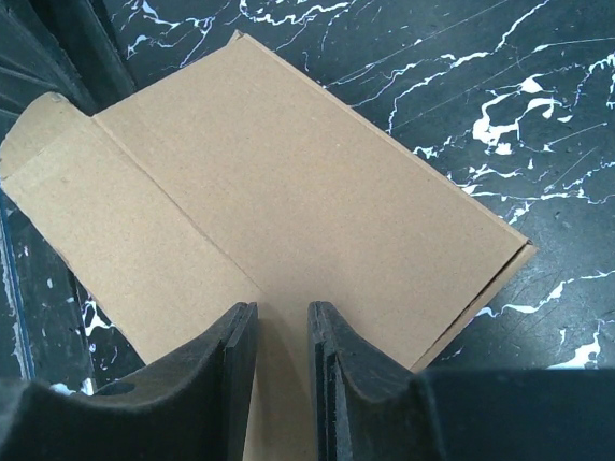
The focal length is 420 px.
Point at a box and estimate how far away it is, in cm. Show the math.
Location: (229, 185)
Edges: (137, 350), (343, 105)
Span in pixels = √((343 - 137)² + (350 - 105)²) = 320 px
Actual span ≈ 13.7 cm
Distance = focal length × actual span / span in pixels = 420 × 13.7 / 320 = 18.0 cm
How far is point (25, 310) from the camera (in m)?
0.363
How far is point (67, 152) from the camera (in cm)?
18.4
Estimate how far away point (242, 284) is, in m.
0.159
